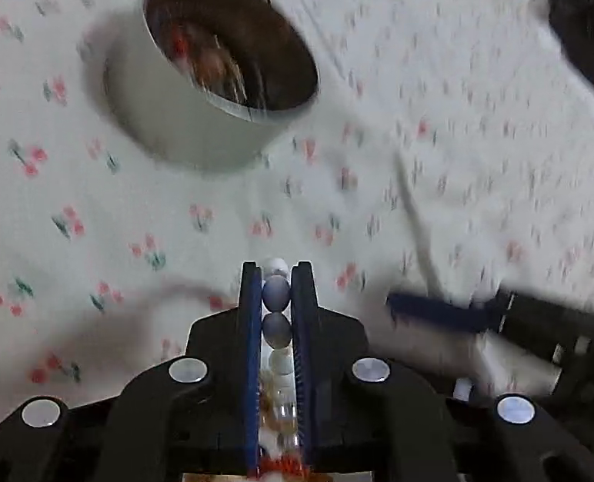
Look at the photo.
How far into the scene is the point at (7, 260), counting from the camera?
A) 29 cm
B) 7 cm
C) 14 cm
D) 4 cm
C)
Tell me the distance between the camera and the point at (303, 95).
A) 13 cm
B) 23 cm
B)
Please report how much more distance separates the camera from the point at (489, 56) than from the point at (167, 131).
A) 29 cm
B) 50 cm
A)
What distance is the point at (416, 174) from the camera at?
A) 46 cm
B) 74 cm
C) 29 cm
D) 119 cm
C)
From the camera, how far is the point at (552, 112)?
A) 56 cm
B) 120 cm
A)
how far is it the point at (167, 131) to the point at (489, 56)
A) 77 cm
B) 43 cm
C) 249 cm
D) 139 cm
B)
